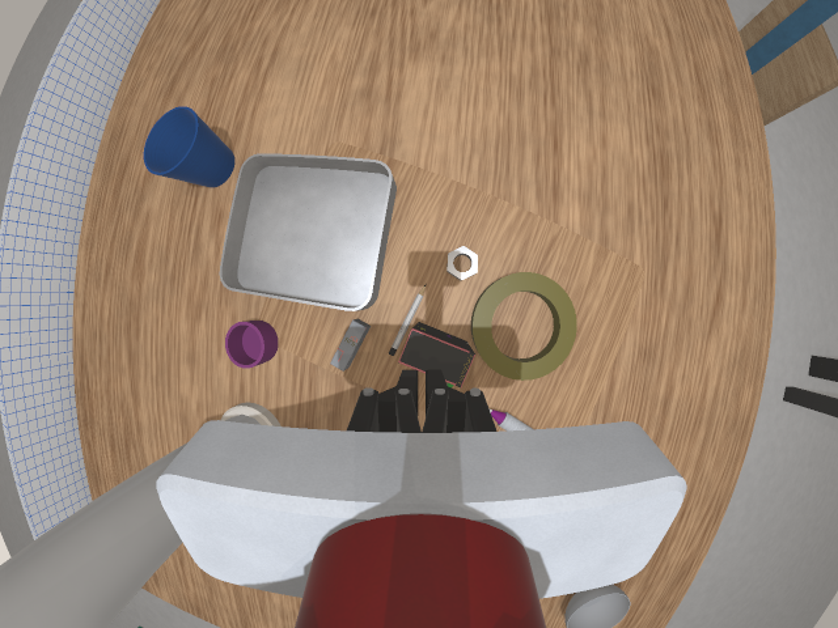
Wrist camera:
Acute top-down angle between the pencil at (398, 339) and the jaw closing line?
roughly 64 degrees
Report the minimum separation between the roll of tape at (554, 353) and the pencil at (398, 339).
roughly 6 cm
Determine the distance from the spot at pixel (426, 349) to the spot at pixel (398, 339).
roughly 10 cm
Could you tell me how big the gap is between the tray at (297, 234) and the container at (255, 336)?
roughly 3 cm
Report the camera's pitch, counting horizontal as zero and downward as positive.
roughly 86 degrees
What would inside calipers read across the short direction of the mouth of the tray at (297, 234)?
roughly 16 cm
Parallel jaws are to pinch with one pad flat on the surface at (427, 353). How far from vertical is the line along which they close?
roughly 0 degrees
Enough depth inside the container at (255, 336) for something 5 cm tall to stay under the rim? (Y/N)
N
